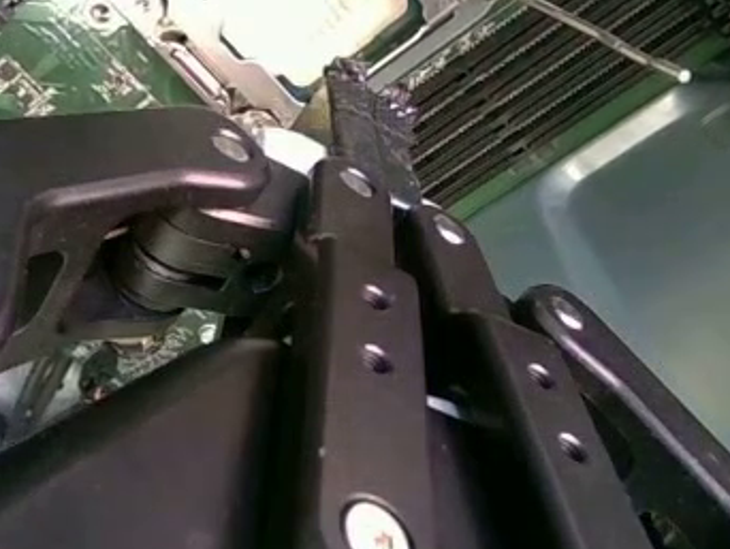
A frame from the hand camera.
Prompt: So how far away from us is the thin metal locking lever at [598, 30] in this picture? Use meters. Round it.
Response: Approximately 0.23 m

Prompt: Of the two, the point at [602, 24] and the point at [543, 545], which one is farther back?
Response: The point at [602, 24]

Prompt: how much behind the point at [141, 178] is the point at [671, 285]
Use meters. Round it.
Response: Approximately 0.11 m

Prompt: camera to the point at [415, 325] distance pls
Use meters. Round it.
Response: Approximately 0.09 m

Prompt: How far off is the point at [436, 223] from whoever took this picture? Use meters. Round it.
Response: Approximately 0.13 m

